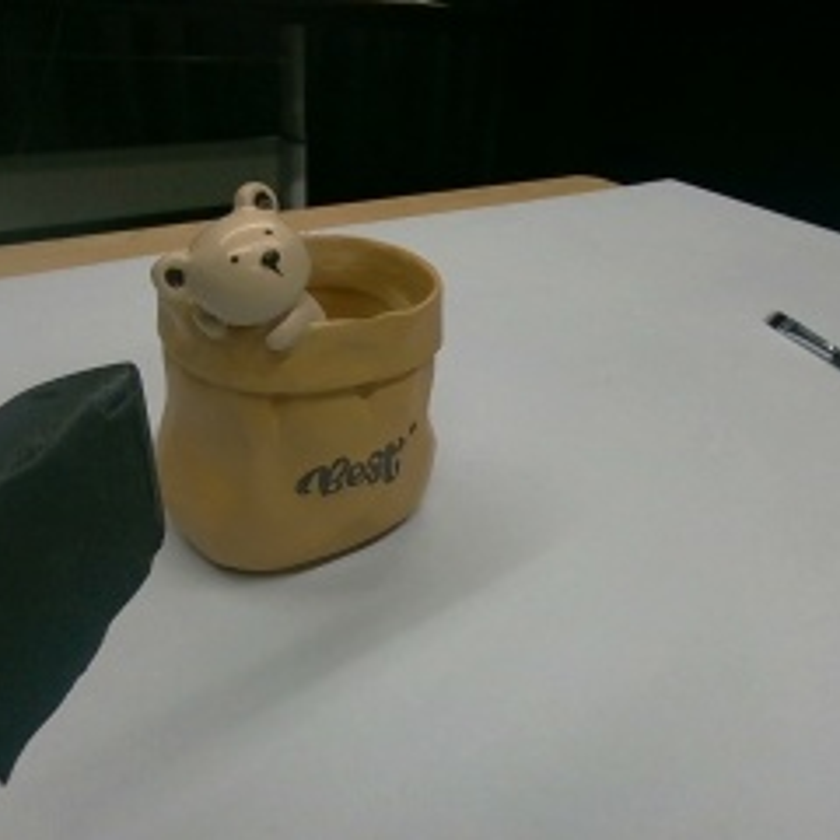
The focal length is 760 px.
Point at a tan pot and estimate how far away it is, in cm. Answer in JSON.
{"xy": [292, 435], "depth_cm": 19.5}
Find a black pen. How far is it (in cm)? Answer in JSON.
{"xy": [782, 323], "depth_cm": 43.0}
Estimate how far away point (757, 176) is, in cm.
101.5
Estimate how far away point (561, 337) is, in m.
0.384
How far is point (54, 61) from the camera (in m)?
1.542
